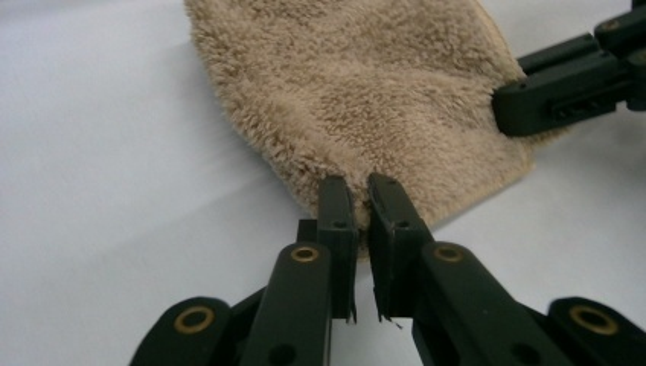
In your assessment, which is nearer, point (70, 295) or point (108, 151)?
point (70, 295)

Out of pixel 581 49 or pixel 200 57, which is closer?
pixel 200 57

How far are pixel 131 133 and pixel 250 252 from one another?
7.4 centimetres

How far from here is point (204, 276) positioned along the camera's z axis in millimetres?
124

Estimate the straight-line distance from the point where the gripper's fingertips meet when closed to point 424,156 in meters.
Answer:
0.031

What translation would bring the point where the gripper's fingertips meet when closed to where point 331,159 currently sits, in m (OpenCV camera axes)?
(-0.008, -0.014, -0.012)

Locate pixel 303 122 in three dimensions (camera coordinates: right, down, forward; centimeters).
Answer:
(-0.6, -1.9, 10.5)

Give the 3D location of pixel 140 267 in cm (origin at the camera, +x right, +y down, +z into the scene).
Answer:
(-6.7, 3.1, 12.1)

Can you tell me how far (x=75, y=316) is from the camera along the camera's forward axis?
11.1 centimetres

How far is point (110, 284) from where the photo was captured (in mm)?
117

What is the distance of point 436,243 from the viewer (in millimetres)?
71

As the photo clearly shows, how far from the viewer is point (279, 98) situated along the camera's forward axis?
0.110 metres

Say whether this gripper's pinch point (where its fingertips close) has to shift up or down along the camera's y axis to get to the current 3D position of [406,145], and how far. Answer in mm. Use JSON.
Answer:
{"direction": "up", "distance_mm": 20}

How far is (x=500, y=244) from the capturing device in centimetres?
14.8

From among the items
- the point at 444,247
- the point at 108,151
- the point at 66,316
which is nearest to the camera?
the point at 444,247

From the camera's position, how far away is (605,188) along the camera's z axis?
173 millimetres

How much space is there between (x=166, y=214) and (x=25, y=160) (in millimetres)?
60

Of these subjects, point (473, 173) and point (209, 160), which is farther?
point (209, 160)

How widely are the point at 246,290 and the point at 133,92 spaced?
104mm

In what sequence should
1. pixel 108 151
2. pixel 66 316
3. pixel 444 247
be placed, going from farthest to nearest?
pixel 108 151 > pixel 66 316 > pixel 444 247

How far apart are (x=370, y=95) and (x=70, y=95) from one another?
13.1 cm

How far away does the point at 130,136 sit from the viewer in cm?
14.2

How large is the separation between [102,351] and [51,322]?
2.0cm

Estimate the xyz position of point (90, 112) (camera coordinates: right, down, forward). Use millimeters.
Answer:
(-101, -31, 143)

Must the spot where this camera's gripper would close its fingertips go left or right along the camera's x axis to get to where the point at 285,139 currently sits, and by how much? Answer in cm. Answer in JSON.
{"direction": "left", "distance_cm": 2.2}

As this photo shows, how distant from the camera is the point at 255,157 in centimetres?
14.8

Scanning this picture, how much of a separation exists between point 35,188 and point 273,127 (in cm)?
10.0
